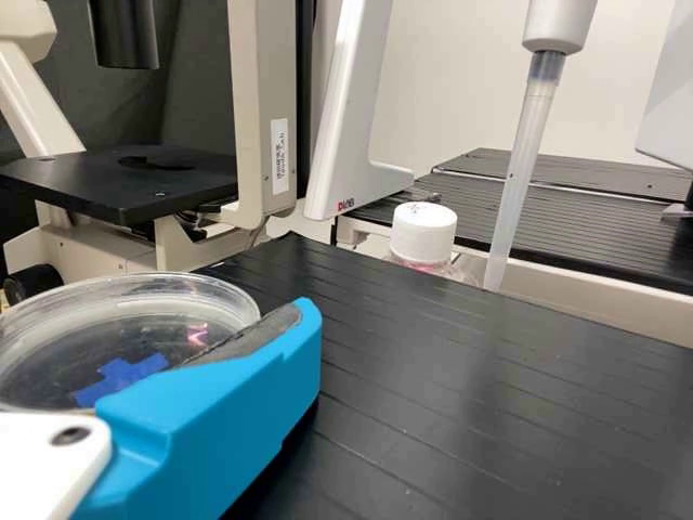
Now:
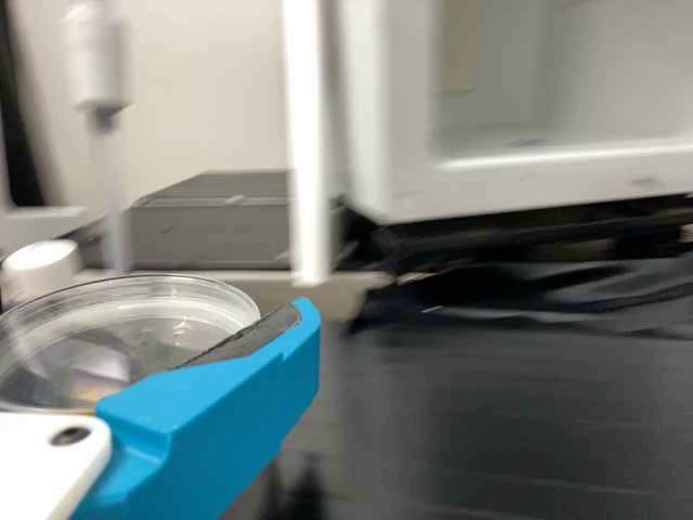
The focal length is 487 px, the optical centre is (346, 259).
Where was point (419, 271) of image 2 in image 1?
out of view
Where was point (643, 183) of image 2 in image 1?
out of view
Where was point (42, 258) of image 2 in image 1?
[436, 219]
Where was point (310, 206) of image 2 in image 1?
out of view
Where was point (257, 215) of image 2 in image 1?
[590, 205]
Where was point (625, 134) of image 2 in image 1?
out of view
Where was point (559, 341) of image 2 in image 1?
out of view
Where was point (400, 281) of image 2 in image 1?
out of view
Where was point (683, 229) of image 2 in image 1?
out of view
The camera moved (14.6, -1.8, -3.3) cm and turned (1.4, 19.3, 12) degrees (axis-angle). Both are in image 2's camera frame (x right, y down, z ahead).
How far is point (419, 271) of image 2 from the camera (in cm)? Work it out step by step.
Same point in image 1: out of view, so can't triangulate
Depth by eye ≈ 32.2 cm
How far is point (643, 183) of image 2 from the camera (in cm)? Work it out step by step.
Same point in image 1: out of view, so can't triangulate
Depth by eye ≈ 34.5 cm
